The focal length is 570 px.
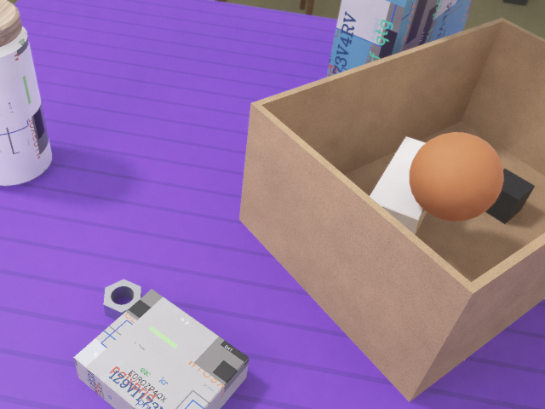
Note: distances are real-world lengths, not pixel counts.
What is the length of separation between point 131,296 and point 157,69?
32.5 centimetres

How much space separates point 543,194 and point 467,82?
0.438ft

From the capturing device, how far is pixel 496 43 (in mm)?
566

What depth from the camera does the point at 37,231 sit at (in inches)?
17.93

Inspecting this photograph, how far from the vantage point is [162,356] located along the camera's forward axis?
1.173 ft

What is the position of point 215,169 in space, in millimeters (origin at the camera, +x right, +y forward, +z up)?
(-54, 535, 33)

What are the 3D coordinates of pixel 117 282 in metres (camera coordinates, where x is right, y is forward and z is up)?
(-0.114, 0.412, -0.057)

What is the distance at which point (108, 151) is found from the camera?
0.537 metres

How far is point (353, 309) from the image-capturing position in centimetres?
39.9

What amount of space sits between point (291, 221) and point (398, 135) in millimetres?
196

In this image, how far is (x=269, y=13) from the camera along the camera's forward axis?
78.2 centimetres

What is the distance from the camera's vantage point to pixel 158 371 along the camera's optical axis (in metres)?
0.350

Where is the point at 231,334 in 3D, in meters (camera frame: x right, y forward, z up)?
(-0.030, 0.407, -0.093)

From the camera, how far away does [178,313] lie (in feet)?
1.253

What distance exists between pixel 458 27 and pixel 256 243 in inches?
15.12

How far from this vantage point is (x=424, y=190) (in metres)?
0.417
